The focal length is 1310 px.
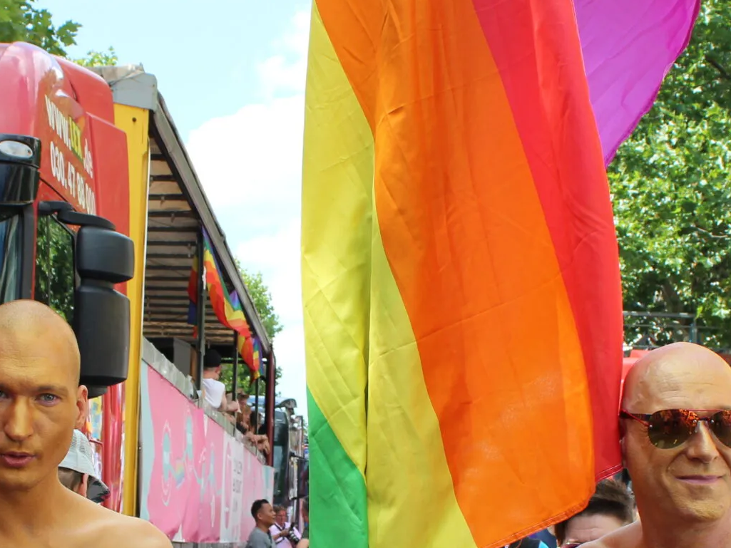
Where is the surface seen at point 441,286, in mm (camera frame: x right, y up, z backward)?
(145, -27, -2540)

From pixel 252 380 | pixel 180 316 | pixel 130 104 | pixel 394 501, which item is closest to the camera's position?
pixel 394 501

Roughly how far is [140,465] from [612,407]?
484cm

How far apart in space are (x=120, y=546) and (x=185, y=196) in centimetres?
628

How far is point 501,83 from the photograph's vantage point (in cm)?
259

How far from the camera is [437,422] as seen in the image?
249 centimetres

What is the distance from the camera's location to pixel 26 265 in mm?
5437

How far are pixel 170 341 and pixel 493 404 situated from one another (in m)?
7.46

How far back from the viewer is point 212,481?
1065cm

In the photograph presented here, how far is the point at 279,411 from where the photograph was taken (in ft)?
89.8

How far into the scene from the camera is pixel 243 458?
1371 cm

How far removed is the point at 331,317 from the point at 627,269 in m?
21.7

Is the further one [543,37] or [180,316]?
[180,316]

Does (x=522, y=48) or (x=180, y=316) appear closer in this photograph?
(x=522, y=48)

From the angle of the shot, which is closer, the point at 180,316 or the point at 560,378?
the point at 560,378

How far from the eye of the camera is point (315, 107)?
267 centimetres

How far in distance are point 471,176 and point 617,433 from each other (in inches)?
22.2

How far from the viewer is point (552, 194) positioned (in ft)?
8.40

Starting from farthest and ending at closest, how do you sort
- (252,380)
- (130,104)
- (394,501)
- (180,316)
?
(252,380) → (180,316) → (130,104) → (394,501)

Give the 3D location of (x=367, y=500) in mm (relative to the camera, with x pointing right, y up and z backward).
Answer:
(4, -430, -2463)

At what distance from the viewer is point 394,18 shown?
2.63m

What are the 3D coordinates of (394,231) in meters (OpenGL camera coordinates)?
(0.05, 0.08, -2.56)

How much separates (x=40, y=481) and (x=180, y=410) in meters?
6.35
